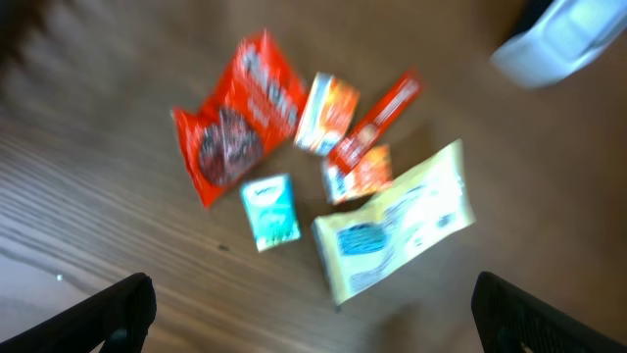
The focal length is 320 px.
**Is the claw hovering to the left of the red packet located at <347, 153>?**
yes

**The red packet is the target. Which way does the red bag located at <245, 122> have to move in the image to reach it, right or left?**
right

**Alignment check: must the teal tissue pack move left or right in the picture to be in line with the fixed gripper?**
right

**With a forward move of 37 cm, do the fingertips end up short of where they'd be level with the red packet?**
no

